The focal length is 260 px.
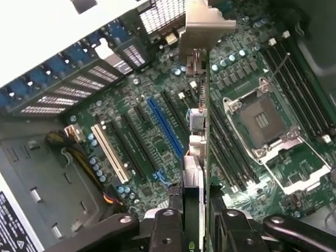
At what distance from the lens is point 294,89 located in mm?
329

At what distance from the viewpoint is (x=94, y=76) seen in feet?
0.922

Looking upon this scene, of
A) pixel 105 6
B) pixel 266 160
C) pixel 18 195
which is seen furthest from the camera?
pixel 266 160

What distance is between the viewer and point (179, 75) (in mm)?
342

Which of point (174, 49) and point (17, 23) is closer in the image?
point (174, 49)

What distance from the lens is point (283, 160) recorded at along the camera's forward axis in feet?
1.103

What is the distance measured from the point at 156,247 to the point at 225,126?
0.271m

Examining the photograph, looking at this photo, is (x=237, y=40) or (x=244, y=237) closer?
(x=244, y=237)

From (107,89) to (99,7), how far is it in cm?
16.3

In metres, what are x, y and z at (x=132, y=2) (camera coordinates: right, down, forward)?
(-0.027, -0.096, 0.196)

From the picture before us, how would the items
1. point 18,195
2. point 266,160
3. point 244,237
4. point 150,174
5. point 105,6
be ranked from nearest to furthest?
1. point 244,237
2. point 105,6
3. point 18,195
4. point 266,160
5. point 150,174

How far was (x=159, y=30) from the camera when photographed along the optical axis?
306 millimetres

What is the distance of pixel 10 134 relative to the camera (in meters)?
0.249

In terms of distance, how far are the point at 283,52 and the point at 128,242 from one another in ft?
1.048

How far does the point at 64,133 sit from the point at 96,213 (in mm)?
113

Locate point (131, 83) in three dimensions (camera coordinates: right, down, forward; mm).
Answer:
(-49, -57, 348)

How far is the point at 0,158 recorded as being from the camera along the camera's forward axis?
222 millimetres

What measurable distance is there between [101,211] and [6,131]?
0.494 ft

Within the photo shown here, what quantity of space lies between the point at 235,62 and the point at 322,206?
22.7 cm

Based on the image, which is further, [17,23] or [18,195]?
[17,23]

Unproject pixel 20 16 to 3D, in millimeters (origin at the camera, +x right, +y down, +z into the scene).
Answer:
(-211, -157, 368)

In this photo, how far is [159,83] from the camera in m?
0.345

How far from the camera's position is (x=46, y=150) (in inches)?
11.57
